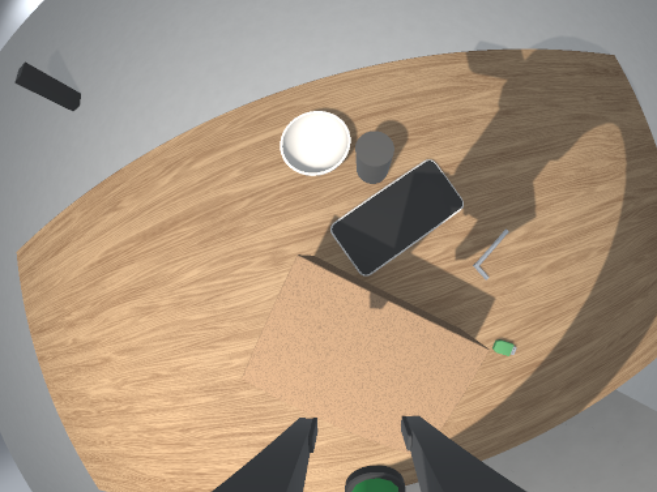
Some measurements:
Work out how far the bowl near (315,142) is from the surface at (116,71). In cm, please.
184.9 centimeters
What is the distance between the camera and the phone near (396,217) in cm?
34.9 centimeters
What is the depth value of the cylinder near (374,157) in cm?
29.1 centimeters
From the camera's viewpoint, is the box near (359,355) closer in than the surface at (600,178)? Answer yes or no.
yes
Judge whether the bowl near (315,142) lies more than 90 centimeters away from the camera. Answer yes or no.
no
At what distance from the camera does the hex key near (487,252) appear in cm?
33.7 centimeters
What's the distance to the plug near (504,347) from the camera position in cm?
32.5 centimeters
